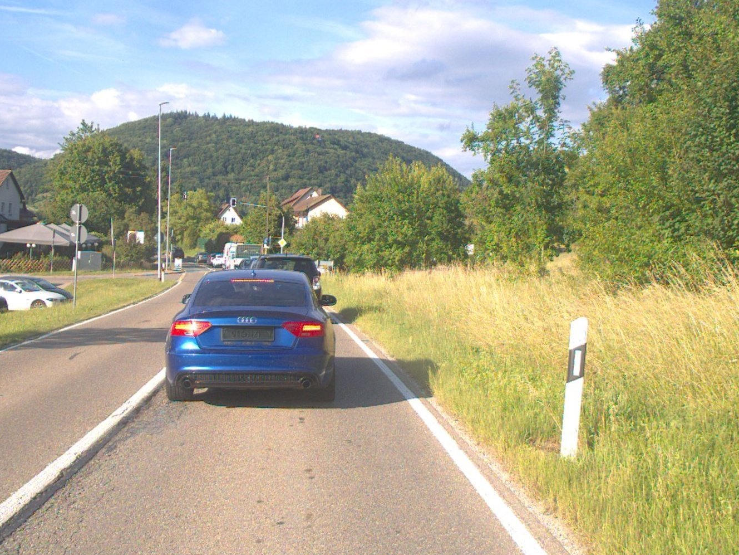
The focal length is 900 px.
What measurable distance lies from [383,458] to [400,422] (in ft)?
4.78

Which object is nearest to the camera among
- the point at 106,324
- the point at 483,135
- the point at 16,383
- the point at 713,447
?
the point at 713,447

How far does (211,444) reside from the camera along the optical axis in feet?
24.1

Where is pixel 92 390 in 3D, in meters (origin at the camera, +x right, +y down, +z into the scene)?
(-3.19, 1.24, 10.22)

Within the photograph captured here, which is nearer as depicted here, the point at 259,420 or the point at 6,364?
the point at 259,420

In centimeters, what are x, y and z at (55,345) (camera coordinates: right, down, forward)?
(-542, 112, 1534)

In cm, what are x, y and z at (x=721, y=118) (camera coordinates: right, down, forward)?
(551, -237, 1429)

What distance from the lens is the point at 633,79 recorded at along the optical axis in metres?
22.0

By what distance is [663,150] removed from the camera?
17483 millimetres

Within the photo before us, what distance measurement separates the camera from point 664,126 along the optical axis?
17.7 m

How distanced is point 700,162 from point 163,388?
366 inches

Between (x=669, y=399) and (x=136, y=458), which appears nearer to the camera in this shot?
(x=136, y=458)

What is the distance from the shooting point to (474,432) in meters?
8.22

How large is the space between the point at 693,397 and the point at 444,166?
55405 millimetres

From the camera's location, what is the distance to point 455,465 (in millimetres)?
6918

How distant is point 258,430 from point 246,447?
0.46 meters

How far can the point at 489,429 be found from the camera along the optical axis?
25.8ft

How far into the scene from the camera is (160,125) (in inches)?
2080

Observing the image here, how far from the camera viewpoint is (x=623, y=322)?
10513 millimetres

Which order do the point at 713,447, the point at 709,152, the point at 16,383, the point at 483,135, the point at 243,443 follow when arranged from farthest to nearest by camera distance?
the point at 483,135, the point at 709,152, the point at 16,383, the point at 243,443, the point at 713,447

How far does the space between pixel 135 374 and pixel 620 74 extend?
15.6 m

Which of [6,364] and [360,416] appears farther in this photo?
[6,364]

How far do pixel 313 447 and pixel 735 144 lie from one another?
9.70m
